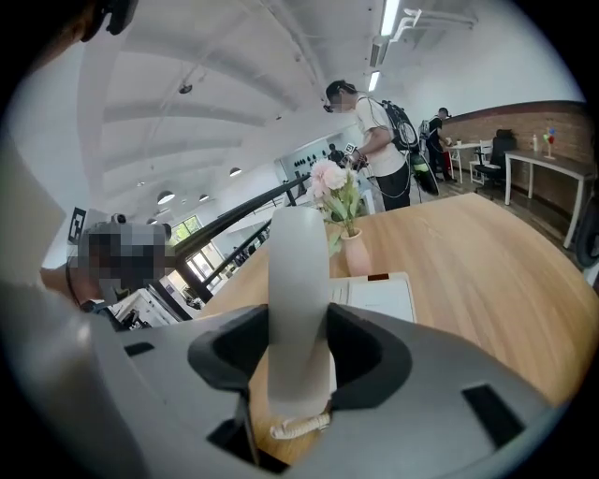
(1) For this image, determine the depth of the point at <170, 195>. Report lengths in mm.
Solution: approximately 2928mm
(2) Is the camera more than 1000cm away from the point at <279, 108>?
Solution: no
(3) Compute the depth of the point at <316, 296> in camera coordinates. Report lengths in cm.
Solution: approximately 9.1cm
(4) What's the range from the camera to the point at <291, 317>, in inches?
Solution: approximately 3.4in
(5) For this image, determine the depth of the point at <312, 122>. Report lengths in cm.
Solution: approximately 467.9cm
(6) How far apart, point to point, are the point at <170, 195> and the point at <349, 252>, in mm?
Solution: approximately 4531mm
